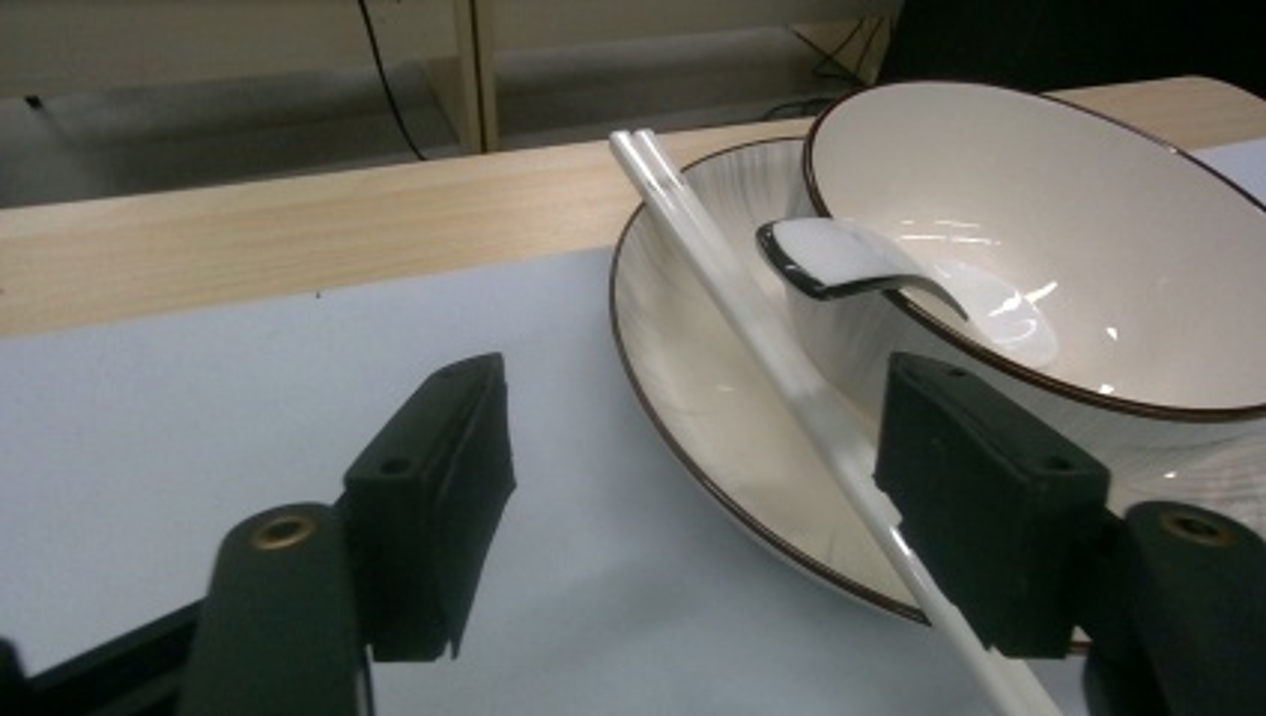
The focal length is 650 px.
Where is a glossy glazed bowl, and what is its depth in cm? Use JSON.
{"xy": [1007, 186], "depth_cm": 18.3}
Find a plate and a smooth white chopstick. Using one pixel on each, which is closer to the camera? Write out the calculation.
Plate: pixel (724, 422), depth ≈ 17.9 cm
Smooth white chopstick: pixel (828, 422), depth ≈ 14.3 cm
Compare the depths: 14.3 < 17.9
Closer: smooth white chopstick
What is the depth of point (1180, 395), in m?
0.151
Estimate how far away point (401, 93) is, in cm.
156.6
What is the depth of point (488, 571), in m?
0.152
